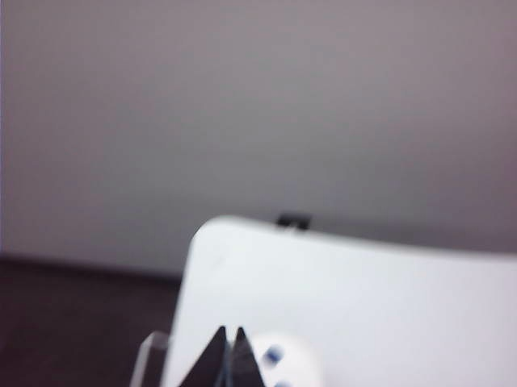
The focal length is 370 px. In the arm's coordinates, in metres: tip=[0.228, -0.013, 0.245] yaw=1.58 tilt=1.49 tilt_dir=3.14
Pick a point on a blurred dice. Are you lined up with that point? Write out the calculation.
Blurred dice: at (287, 363)
Where the gripper would land if lowered vertically: below the picture
Gap right in the picture ≈ 0.057 m
Gap up in the picture ≈ 0.141 m
Picture right, in the arm's axes = (cos(yaw), sin(yaw)) = (cos(1.58), sin(1.58)) = (-0.009, 1.000)
Picture up, in the arm's axes = (-sin(yaw), cos(yaw)) = (-1.000, -0.009)
Move = gap right × picture right + gap up × picture up = 0.057 × (-0.009, 1.000) + 0.141 × (-1.000, -0.009) = (-0.142, 0.056) m
New position = tip + move = (0.228, -0.013) + (-0.142, 0.056) = (0.086, 0.043) m
Distance to move = √((-0.142)² + 0.056²) = 0.153 m
Lined up (within 0.02 m)? 0.153 ≥ 0.02, so no
